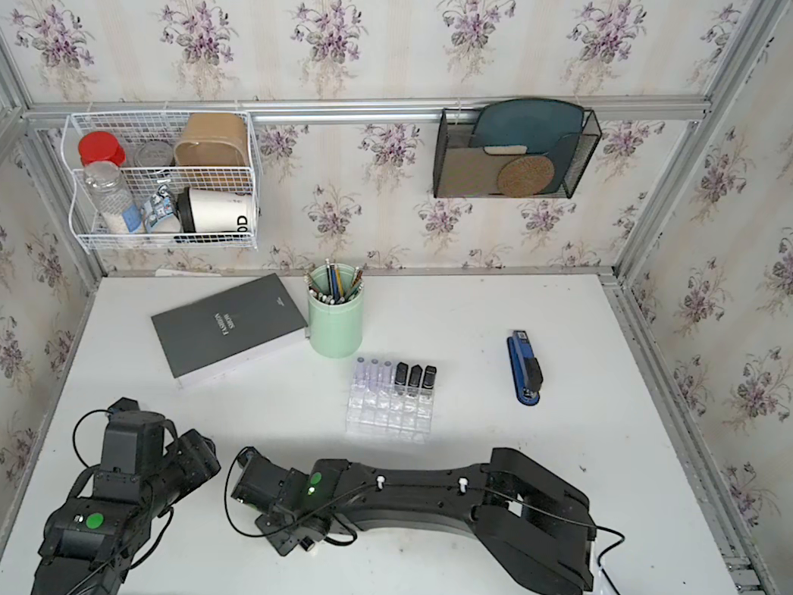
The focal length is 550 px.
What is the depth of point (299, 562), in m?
0.837
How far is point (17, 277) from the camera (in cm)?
98.2
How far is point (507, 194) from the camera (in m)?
1.028
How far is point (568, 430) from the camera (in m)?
0.994
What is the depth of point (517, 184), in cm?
100.5
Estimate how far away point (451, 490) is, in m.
0.533
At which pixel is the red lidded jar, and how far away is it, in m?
(95, 146), 0.933 m
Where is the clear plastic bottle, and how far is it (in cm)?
(108, 186), 85.8 cm
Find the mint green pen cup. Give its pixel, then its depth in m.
(335, 299), 0.952 m
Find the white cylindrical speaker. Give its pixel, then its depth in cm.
(199, 211), 95.2 cm
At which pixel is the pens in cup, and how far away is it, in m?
(332, 291), 1.044 m
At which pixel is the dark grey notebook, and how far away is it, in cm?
(193, 335), 107.3 cm
